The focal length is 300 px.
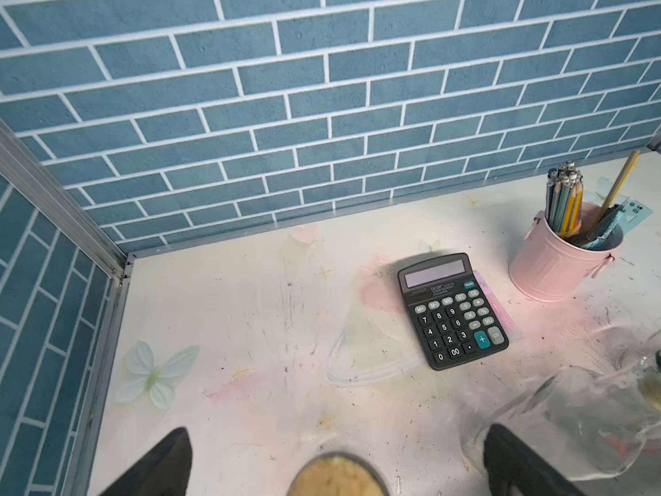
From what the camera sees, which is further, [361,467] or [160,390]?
[160,390]

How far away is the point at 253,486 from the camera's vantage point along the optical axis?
335mm

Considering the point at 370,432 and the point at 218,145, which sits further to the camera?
the point at 218,145

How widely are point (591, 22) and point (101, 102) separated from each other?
0.691m

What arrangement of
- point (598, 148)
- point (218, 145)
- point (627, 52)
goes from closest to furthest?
1. point (218, 145)
2. point (627, 52)
3. point (598, 148)

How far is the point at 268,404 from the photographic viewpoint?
387 millimetres

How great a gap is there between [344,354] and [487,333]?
0.203 m

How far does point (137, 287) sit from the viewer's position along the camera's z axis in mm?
518

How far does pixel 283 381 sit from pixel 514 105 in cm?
57.0

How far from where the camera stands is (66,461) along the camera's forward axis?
401 mm

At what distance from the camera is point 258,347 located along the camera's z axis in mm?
435

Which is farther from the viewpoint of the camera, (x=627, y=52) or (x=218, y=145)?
(x=627, y=52)

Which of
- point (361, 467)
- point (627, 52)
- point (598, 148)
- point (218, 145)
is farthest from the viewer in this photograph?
point (598, 148)

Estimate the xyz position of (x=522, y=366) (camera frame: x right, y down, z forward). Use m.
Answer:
(0.262, 0.152, 0.392)

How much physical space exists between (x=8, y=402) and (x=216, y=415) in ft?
0.790

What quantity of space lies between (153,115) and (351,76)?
27.3 cm

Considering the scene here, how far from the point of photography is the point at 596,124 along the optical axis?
1.937 feet

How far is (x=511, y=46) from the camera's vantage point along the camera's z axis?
0.447 metres

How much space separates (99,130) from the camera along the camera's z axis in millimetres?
408

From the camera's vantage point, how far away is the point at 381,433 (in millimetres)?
357

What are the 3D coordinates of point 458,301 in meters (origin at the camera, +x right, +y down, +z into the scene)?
(0.189, 0.076, 0.430)

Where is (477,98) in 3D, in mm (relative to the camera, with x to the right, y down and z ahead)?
(244, -230, 495)

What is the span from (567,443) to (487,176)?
0.545m
